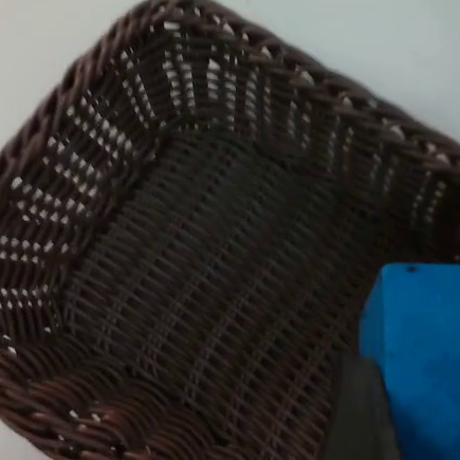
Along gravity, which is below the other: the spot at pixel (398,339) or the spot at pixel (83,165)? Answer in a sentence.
It's the spot at pixel (83,165).
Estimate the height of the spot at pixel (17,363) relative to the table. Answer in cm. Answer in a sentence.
Its height is 5 centimeters.
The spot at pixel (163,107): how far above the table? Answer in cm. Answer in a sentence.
It's 2 centimeters up.
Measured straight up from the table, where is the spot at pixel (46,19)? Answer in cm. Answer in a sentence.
It's 0 centimeters up.
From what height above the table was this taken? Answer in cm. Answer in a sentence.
It's 31 centimeters up.
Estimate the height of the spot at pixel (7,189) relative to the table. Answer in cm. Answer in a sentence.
It's 6 centimeters up.
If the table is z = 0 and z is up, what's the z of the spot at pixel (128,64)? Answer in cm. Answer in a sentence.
It's 5 centimeters up.
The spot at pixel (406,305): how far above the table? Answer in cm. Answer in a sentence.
Its height is 20 centimeters.
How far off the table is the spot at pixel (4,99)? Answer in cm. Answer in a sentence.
It's 0 centimeters up.
